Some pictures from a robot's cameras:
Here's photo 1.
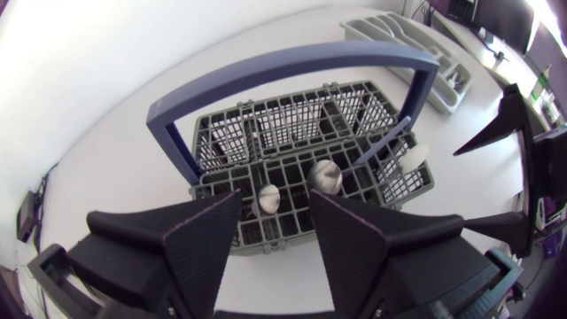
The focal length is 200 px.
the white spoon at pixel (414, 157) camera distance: 14.3 centimetres
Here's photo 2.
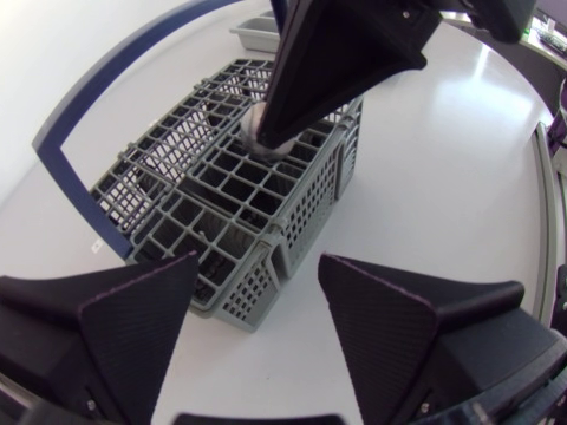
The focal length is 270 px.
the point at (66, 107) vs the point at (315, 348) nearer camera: The point at (66, 107)
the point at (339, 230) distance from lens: 26.9 centimetres
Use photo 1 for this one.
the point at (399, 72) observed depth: 37.4 centimetres
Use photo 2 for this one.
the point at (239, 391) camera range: 19.5 centimetres
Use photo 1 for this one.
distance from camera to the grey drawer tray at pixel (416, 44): 44.1 centimetres
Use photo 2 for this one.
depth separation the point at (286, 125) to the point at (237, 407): 7.8 centimetres
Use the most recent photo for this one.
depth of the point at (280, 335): 22.0 centimetres
